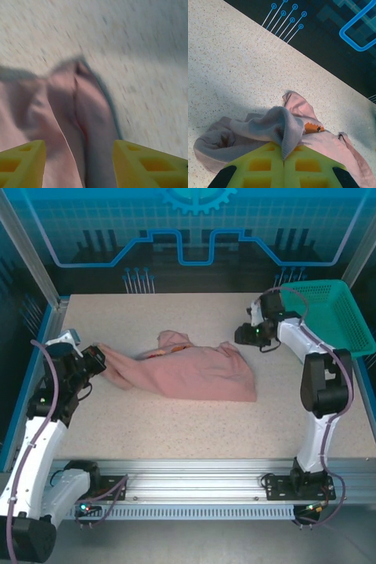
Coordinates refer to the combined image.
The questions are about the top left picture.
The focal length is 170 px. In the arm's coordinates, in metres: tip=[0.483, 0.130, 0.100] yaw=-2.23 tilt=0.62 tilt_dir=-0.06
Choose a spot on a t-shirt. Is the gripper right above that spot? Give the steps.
T-shirt: at (80, 105)
Spot straight below the gripper: (109, 123)
Gap right in the image ≈ -0.031 m
Gap up in the image ≈ 0.017 m
Image right, in the arm's axes = (cos(yaw), sin(yaw)) = (cos(-2.23), sin(-2.23)) = (-0.612, -0.790)
Image up, in the arm's axes = (-sin(yaw), cos(yaw)) = (0.790, -0.612)
Move = gap right * image right + gap up * image up = -0.031 * (-0.612, -0.790) + 0.017 * (0.790, -0.612) = (0.032, 0.014) m
New position = tip + move = (0.483, 0.130) + (0.032, 0.014) = (0.515, 0.144) m
Length of the move = sqrt(0.032^2 + 0.014^2) = 0.035 m
Lined up (within 0.02 m)? 0.035 >= 0.02, so no
